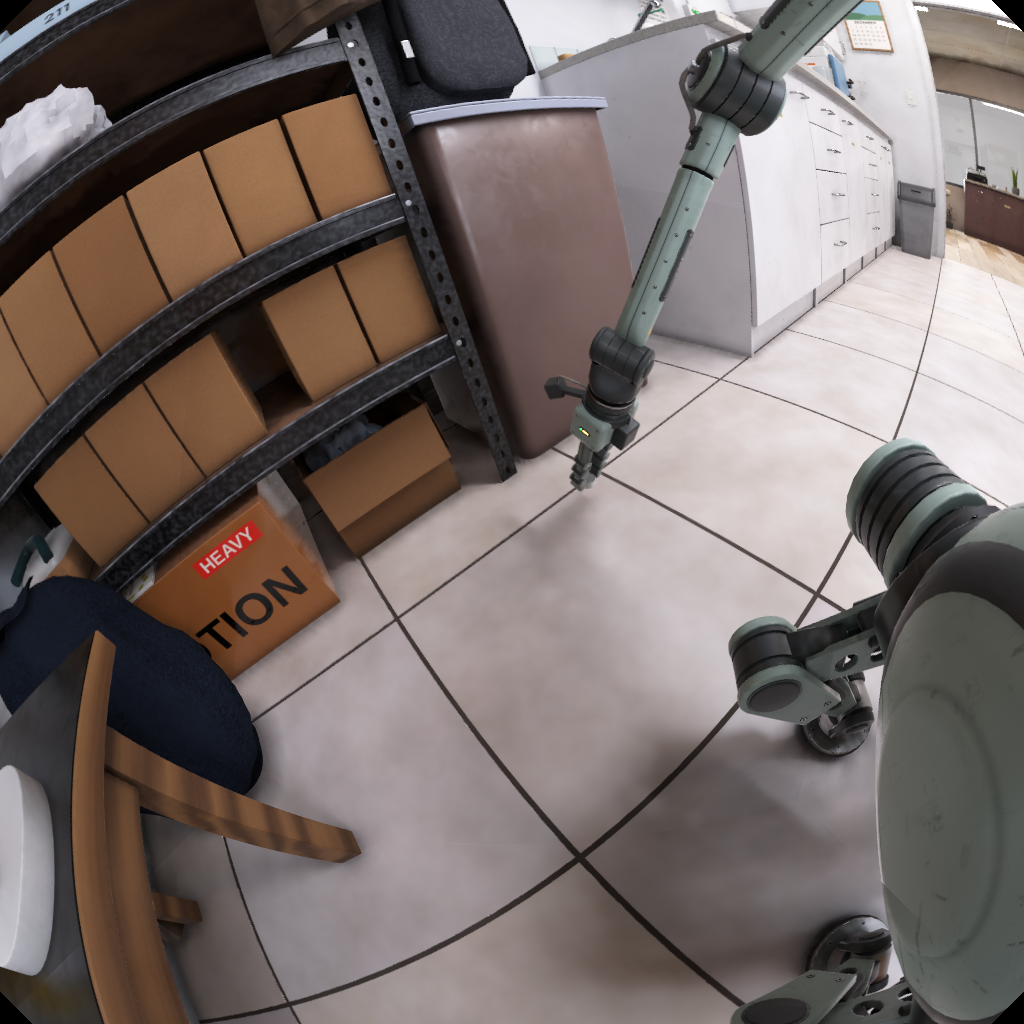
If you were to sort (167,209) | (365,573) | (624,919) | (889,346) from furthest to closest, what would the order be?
(889,346) > (365,573) > (167,209) > (624,919)

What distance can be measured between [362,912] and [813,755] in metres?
0.54

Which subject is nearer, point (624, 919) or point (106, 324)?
point (624, 919)

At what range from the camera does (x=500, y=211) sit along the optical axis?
56.3cm

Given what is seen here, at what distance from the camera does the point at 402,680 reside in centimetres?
55.1

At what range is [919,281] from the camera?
120.8cm

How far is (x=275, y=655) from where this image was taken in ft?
2.10

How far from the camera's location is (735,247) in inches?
30.43

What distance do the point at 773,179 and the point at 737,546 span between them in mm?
944

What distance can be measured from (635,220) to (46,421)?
4.401 ft

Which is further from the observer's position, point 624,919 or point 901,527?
point 624,919

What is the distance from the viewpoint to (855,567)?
1.517ft

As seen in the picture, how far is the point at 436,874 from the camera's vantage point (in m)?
0.34

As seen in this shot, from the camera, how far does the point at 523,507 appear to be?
2.464ft

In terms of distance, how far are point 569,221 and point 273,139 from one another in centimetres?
51.6

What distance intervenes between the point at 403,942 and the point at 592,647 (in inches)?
17.34

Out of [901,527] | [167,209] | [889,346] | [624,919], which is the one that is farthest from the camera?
[889,346]

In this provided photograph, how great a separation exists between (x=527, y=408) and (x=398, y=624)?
448mm

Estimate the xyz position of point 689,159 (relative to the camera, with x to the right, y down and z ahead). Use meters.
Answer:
(0.174, -0.346, 0.287)

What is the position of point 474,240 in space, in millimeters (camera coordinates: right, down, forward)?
(-59, -424, 566)

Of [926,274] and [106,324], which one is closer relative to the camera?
[106,324]

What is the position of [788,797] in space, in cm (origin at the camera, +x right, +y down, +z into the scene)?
(28.9, 29.8, 30.3)

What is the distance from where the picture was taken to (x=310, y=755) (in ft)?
1.59
